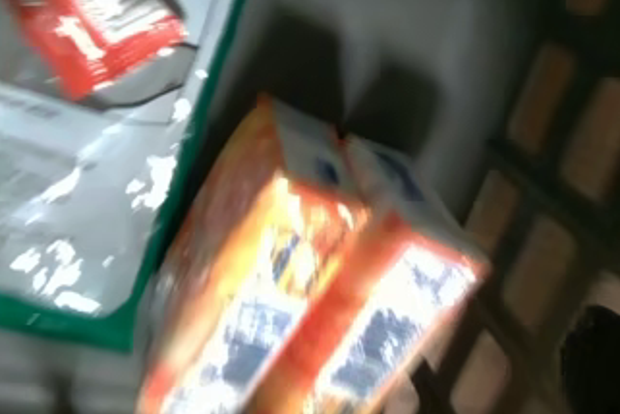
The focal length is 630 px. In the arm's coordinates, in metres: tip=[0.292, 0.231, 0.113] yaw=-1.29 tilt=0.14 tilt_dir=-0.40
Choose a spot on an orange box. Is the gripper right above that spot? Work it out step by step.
Orange box: at (277, 215)
Spot straight below the gripper: (238, 190)
Error right in the picture ≈ 0.008 m
Error up in the picture ≈ -0.001 m
Picture right, in the arm's axes = (cos(yaw), sin(yaw)) = (cos(-1.29), sin(-1.29)) = (0.277, -0.961)
Picture up, in the arm's axes = (-sin(yaw), cos(yaw)) = (0.961, 0.277)
Move = error right * picture right + error up * picture up = 0.008 * (0.277, -0.961) + (-0.001) * (0.961, 0.277) = (0.001, -0.008) m
Target = tip + move = (0.292, 0.231) + (0.001, -0.008) = (0.293, 0.223) m
Length of the move = sqrt(0.001^2 + (-0.008)^2) = 0.008 m
Lined up (within 0.02 m)? 0.008 < 0.02, so yes
